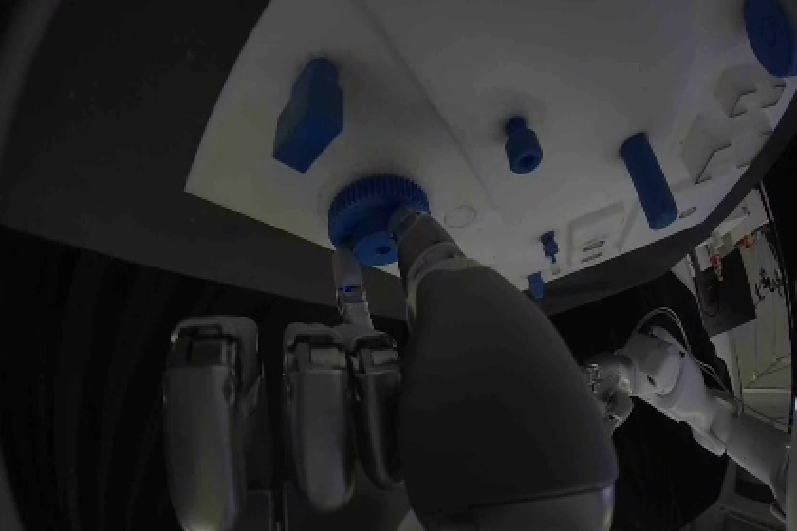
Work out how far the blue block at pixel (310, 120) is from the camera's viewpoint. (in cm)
5.9 cm

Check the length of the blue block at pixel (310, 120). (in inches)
1.2 in

